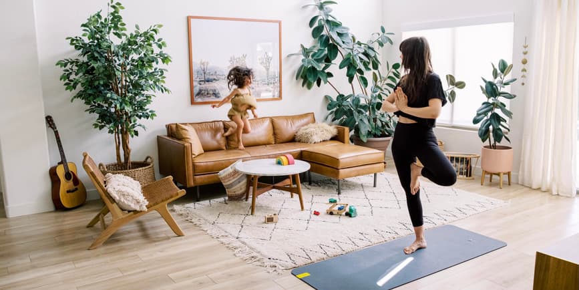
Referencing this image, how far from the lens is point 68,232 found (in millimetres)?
3967

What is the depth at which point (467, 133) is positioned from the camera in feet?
19.6

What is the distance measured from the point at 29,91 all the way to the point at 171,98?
1.48 metres

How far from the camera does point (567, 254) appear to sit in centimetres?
219

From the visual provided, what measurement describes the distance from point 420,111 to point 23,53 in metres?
3.59

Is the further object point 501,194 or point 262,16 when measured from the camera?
point 262,16

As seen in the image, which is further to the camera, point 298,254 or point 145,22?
point 145,22

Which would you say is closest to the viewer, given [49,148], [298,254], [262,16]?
[298,254]

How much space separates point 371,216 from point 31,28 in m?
3.56

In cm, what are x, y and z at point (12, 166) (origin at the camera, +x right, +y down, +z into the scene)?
(-258, 20, 436)

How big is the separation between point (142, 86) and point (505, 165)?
394 centimetres

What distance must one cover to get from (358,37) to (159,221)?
405cm

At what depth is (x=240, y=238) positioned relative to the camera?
3.75 meters

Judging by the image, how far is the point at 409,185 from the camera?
10.4ft

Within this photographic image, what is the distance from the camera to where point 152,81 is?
15.3ft

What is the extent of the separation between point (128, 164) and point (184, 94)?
1.10 meters

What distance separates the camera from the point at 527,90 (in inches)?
204

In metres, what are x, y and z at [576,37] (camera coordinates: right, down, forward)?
(2.88, -1.07, 4.69)

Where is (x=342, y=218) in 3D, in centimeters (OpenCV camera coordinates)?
(48, 66, 418)

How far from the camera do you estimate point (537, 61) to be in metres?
5.03

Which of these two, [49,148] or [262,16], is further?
[262,16]

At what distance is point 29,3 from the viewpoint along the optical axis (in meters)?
4.26

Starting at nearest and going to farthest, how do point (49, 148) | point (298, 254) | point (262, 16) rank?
1. point (298, 254)
2. point (49, 148)
3. point (262, 16)
